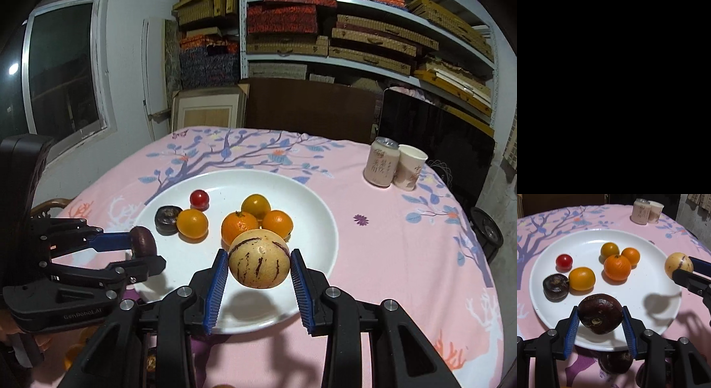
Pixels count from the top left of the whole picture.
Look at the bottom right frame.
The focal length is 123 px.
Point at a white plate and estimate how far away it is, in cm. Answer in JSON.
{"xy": [582, 238], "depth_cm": 26.6}
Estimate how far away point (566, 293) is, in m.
0.181
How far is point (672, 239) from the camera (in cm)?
35.0
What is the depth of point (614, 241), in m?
0.276
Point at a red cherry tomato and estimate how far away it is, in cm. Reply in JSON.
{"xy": [564, 262], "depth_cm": 20.6}
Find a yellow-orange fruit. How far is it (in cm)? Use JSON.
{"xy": [582, 278], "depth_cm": 17.4}
